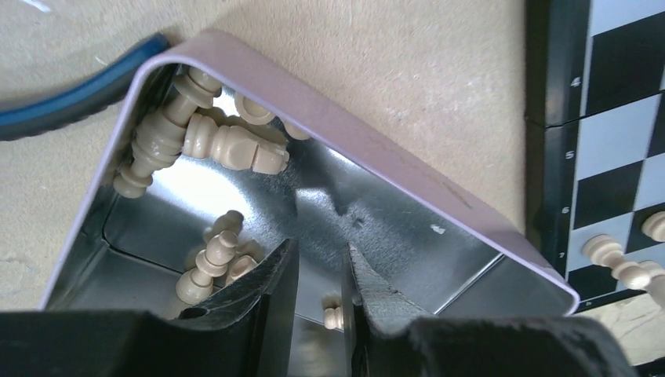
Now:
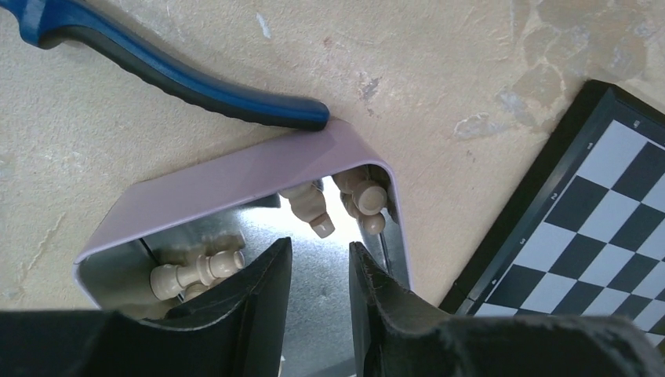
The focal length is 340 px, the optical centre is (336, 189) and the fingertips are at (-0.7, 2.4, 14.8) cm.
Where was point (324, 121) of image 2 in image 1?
[159, 50]
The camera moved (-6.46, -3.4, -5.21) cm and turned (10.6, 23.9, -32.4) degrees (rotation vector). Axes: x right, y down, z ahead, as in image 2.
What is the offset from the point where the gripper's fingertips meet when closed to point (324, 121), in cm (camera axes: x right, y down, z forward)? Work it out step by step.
Same point in image 1: (159, 50)
Lens distortion: small
Corrected for the turn = (159, 50) rotated by (-10.6, -23.9, 32.4) degrees = (81, -42)
Parallax in x = 81 - 324 = -243 px
Pixels from centre = 81 - 336 = -255 px
Depth = (focal length * move right - pixels from centre * move ahead) / parallax = (340 * (-6.46) - (-255) * (-5.21)) / (-243) = (-2196.4 - 1328.55) / (-243) = -3524.95 / (-243) = 14.5 cm
Right of the camera = (x - centre x) * depth / focal length = (324 - 336) * 14.5 / 340 = -0.5 cm
Down from the camera = (y - centre y) * depth / focal length = (121 - 189) * 14.5 / 340 = -2.9 cm
Offset = (right, down, depth) - fingertips = (-0.5, -2.9, 14.5) - (-0.7, 2.4, 14.8) = (0.2, -5.3, -0.3) cm
Would closing now pinch that exact spot? no
